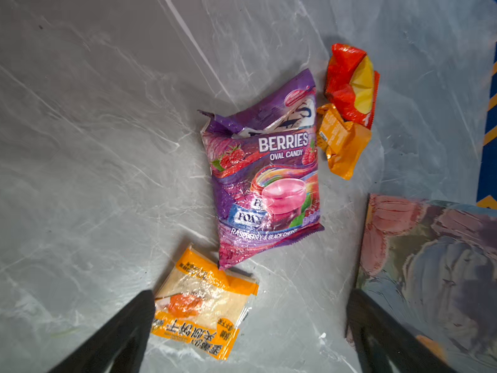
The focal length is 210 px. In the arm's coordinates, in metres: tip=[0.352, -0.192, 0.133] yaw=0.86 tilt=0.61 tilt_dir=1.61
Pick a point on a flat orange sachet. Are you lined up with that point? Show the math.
Flat orange sachet: pixel (199, 303)
Spot straight below the gripper: (193, 233)
Gap right in the image ≈ 0.002 m
Gap up in the image ≈ -0.055 m
Image right, in the arm's axes = (cos(yaw), sin(yaw)) = (cos(0.86), sin(0.86)) = (0.652, 0.758)
Image up, in the arm's axes = (-sin(yaw), cos(yaw)) = (-0.758, 0.652)
Move = gap right × image right + gap up × image up = 0.002 × (0.652, 0.758) + (-0.055) × (-0.758, 0.652) = (0.043, -0.034) m
New position = tip + move = (0.352, -0.192) + (0.043, -0.034) = (0.395, -0.226) m
Distance to move = √(0.043² + (-0.034)²) = 0.055 m
Lined up (within 0.02 m)? 0.055 ≥ 0.02, so no
